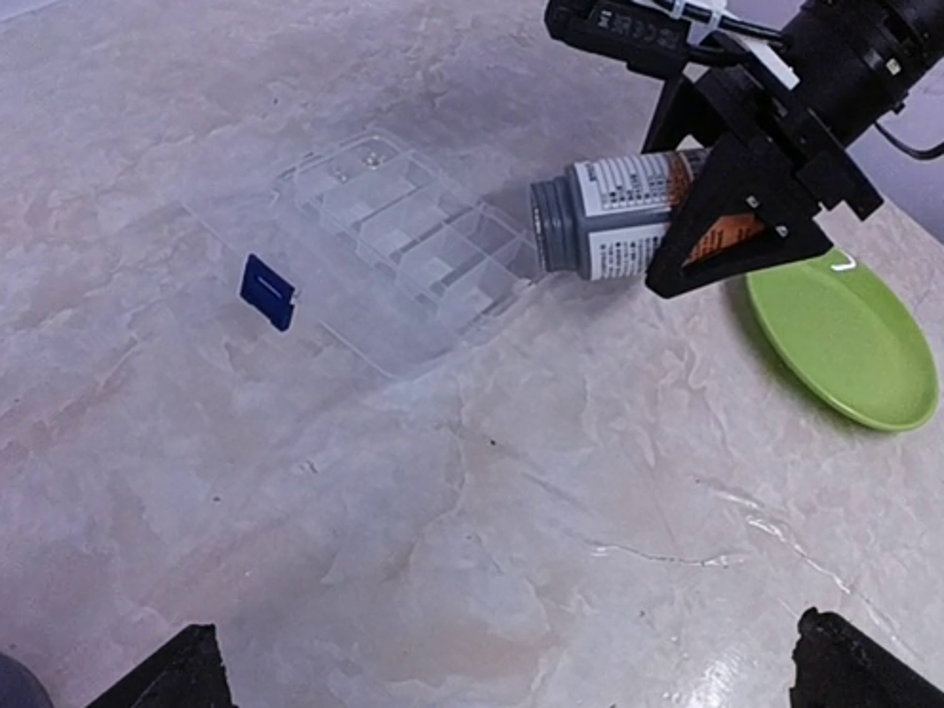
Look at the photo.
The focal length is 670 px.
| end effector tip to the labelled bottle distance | 20.6 cm |
